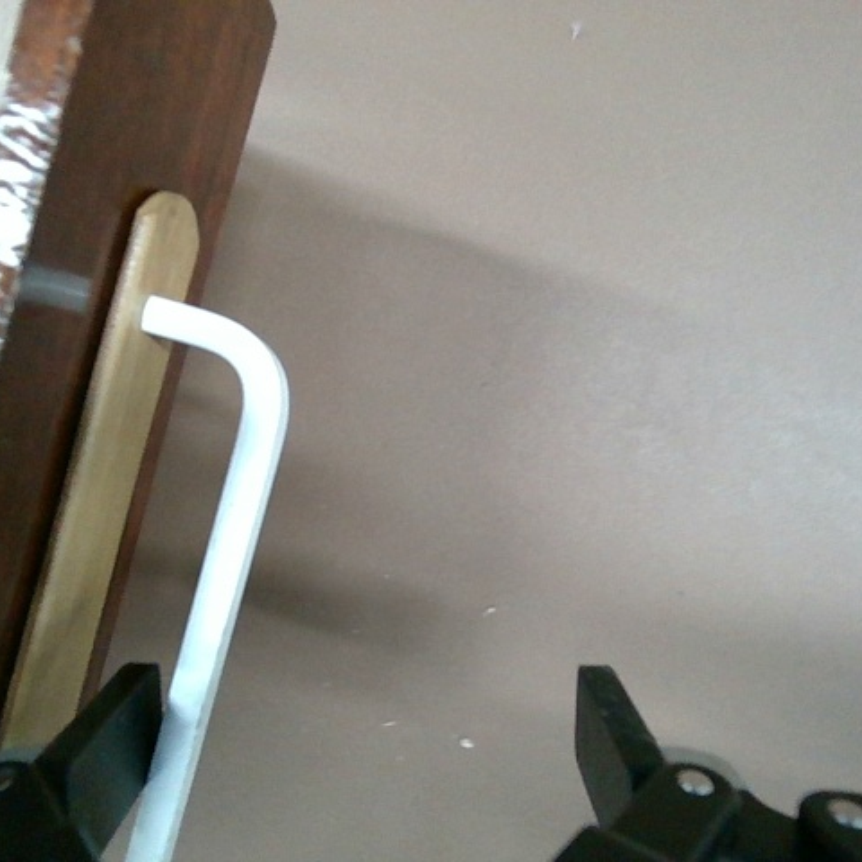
(1) How far do the fingertips need to slide left or right to match up with the white U-shaped handle, in cm? Round it. Use a full sentence.
Solution: With respect to the gripper tips, the lateral displacement of the white U-shaped handle is 4 cm left.
(2) From where this photo was taken, how far away is the white U-shaped handle, in cm? Round it. Use a full sentence.
Solution: The white U-shaped handle lies at roughly 14 cm from the camera.
(3) The white U-shaped handle relative to the end effector axis, up/down, as seen from the wrist camera, in cm? Round it. Use a full sentence.
Solution: The up/down move of the end effector in its own frame that lines it up with the white U-shaped handle is 9 cm up.
